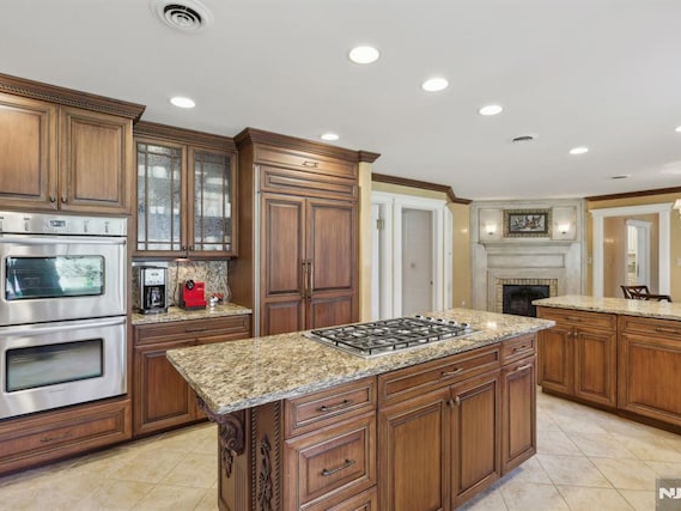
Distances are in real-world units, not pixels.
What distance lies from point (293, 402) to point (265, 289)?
6.43ft

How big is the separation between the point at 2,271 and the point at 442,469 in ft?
9.03

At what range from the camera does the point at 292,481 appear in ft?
4.22

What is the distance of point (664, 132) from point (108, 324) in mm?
4699

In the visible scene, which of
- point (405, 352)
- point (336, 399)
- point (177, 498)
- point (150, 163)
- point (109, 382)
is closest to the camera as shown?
point (336, 399)

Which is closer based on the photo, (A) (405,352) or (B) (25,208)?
(A) (405,352)

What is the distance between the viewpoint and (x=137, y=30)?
1.74 meters

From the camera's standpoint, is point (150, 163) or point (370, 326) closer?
point (370, 326)

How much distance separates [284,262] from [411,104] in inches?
66.4

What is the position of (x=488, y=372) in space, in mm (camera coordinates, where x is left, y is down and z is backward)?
(-827, 653, -1992)

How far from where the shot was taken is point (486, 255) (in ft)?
23.0

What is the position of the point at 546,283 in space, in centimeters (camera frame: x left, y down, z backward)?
(-390, 52, -676)

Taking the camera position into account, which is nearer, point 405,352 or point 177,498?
point 405,352

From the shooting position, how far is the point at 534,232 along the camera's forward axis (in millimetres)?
6748

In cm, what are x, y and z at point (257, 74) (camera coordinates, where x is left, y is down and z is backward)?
(49, -107, -216)

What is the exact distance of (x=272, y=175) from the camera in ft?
10.6

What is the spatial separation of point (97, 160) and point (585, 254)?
24.4 ft

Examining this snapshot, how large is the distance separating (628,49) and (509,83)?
583 millimetres

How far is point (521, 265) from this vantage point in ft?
22.4

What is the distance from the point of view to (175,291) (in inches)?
136

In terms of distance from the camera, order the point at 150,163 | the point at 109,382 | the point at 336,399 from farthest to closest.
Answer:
the point at 150,163 → the point at 109,382 → the point at 336,399

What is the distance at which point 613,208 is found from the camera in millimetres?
6269

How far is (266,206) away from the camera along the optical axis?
3.18 m
